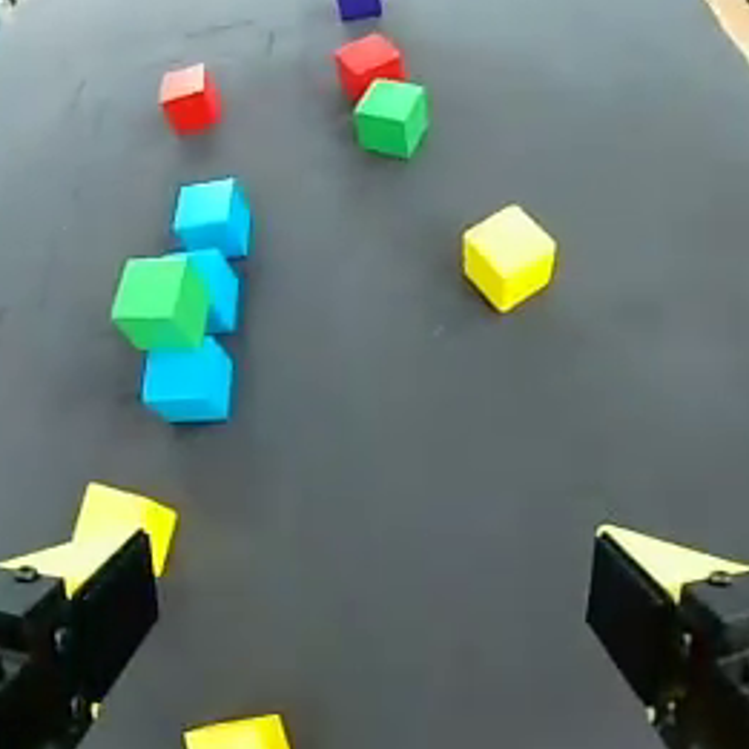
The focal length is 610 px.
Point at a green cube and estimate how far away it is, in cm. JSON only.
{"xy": [159, 308], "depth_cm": 23.3}
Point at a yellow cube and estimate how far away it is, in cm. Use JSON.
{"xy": [509, 256], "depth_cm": 25.3}
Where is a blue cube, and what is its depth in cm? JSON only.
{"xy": [185, 380], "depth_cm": 24.8}
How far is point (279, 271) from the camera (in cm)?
30.5
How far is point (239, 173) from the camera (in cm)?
34.5
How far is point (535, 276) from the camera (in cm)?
26.4
